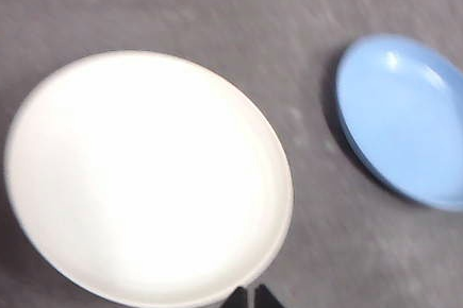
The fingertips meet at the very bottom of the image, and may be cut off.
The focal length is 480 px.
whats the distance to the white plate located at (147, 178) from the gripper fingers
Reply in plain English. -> The straight-line distance between the gripper tips and the white plate located at (147, 178) is 25 cm.
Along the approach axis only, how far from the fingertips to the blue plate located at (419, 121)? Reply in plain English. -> The forward distance from the fingertips along the gripper's pointing direction to the blue plate located at (419, 121) is 40 cm.
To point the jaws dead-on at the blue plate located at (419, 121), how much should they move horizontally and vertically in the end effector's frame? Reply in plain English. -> To center the blue plate located at (419, 121) on the tool axis, the gripper moves 18 cm to the right and 5 cm down.
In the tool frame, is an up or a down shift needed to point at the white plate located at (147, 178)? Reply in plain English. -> For pointing at the white plate located at (147, 178), the required vertical shift in the end effector's frame is down.
